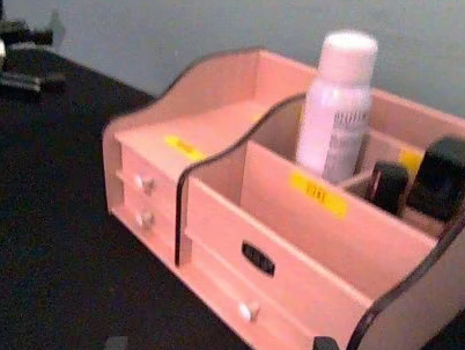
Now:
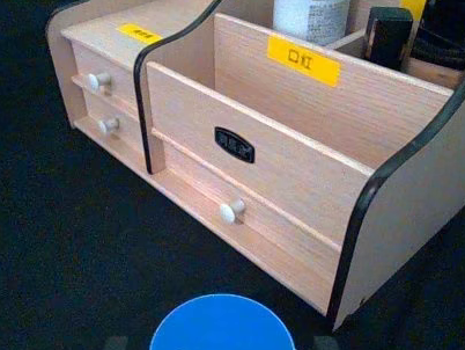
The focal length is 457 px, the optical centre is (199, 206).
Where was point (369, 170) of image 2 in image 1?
[368, 301]
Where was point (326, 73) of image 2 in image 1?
[336, 208]
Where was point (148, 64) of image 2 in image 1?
[190, 178]
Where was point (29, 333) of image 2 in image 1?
out of view
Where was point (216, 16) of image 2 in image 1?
[249, 144]
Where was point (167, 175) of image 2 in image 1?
[192, 269]
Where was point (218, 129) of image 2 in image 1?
[245, 243]
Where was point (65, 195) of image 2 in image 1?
[100, 276]
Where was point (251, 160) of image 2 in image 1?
[271, 273]
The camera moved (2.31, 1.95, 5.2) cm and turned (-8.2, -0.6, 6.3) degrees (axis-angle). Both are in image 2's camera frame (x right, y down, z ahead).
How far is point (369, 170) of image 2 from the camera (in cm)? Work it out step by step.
Match in image 1: (368, 301)
Lens distortion: small
Without the rotation = (368, 301) rotated by (8.2, 0.6, -6.3) degrees = (376, 216)
Parallax in y = 216 − 170 = 46 px
Pixels from centre = 216 − 206 = 10 px
Depth = (focal length × move down − pixels from centre × move ahead) ÷ parallax = (457 × 1.95 − 10 × 5.2) ÷ 46 = (891.15 − 52) ÷ 46 = 839.15 ÷ 46 = 18.2 cm
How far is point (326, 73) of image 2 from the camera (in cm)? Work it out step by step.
Match in image 1: (336, 208)
Lens distortion: small
Without the rotation = (336, 208) rotated by (8.2, 0.6, -6.3) degrees = (339, 127)
Parallax in y = 127 − 73 = 54 px
Pixels from centre = 127 − 206 = -79 px
Depth = (focal length × move down − pixels from centre × move ahead) ÷ parallax = (457 × 1.95 − (-79) × 5.2) ÷ 54 = (891.15 − (-410.8)) ÷ 54 = 1301.95 ÷ 54 = 24.1 cm
